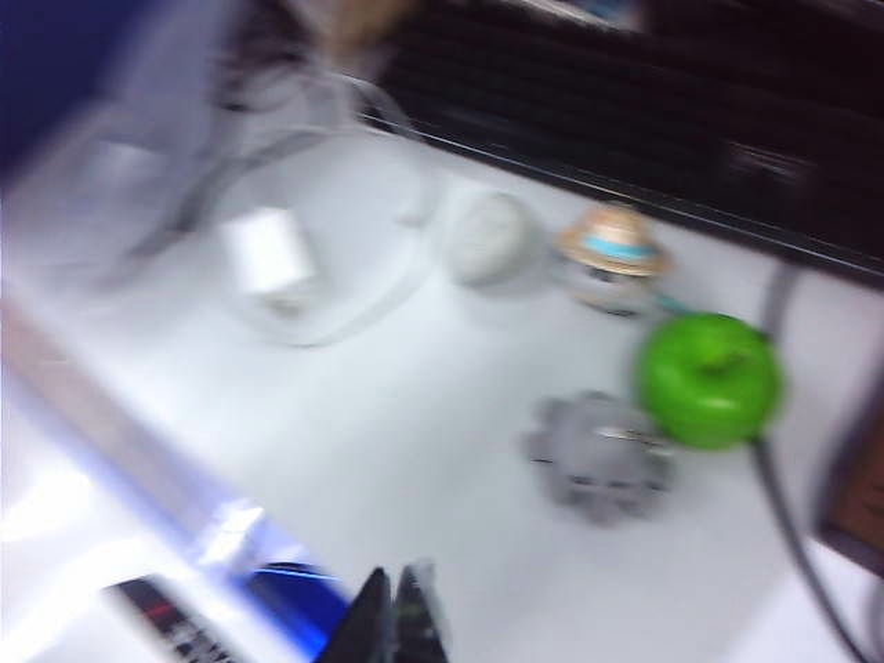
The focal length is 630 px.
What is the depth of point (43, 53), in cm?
54.2
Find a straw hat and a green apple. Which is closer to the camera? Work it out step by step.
Straw hat: at (609, 238), depth ≈ 40.1 cm
Green apple: at (710, 380), depth ≈ 34.8 cm
Comparison: 34.8 < 40.1
Closer: green apple
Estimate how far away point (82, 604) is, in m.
0.403
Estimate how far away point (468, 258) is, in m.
0.437
